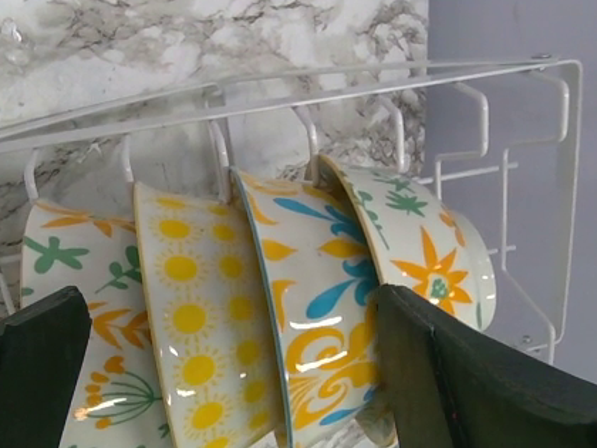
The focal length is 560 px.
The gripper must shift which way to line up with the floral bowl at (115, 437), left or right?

Left

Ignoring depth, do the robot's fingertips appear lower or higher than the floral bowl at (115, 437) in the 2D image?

Higher

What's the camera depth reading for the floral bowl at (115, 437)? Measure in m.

0.175 meters

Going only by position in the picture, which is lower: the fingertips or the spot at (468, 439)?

The spot at (468, 439)

